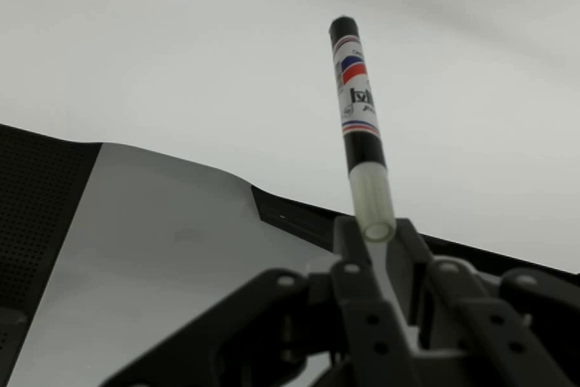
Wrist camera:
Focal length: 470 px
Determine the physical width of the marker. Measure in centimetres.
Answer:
It measures about 1.4 cm.
